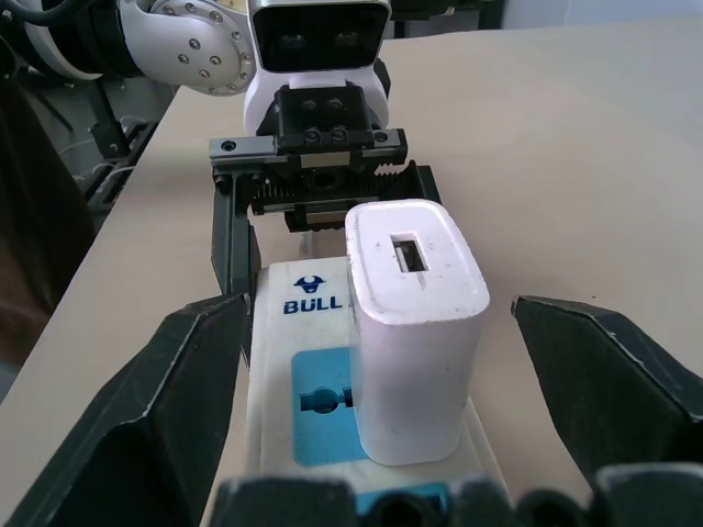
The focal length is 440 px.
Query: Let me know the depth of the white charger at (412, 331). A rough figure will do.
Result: 0.08 meters
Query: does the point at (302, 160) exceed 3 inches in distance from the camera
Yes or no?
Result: yes
